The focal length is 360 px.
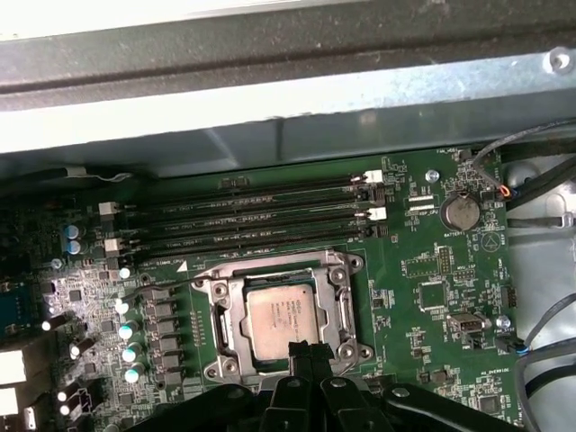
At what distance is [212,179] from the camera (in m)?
0.210

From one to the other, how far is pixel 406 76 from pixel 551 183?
0.214 meters

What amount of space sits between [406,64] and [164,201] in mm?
175

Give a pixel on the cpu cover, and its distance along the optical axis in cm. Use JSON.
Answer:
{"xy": [233, 318], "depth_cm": 20.6}

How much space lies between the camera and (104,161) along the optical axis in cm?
16.5

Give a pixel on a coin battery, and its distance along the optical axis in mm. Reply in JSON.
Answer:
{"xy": [462, 211], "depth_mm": 209}

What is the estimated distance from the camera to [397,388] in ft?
0.347

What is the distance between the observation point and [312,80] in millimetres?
63

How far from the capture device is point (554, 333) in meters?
0.232

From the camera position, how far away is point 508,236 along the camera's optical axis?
23.1cm

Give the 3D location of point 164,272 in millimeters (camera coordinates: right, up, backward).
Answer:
(-74, -31, -211)

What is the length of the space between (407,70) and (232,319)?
174mm

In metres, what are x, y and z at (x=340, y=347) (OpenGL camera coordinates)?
(0.031, -0.075, -0.209)

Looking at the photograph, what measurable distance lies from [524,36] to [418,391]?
0.306ft

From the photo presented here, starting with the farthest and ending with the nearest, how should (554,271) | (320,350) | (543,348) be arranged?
(554,271) → (543,348) → (320,350)

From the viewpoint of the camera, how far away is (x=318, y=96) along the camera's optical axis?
0.209 feet

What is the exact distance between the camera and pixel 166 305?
8.08 inches

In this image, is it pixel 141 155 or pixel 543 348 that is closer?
pixel 141 155
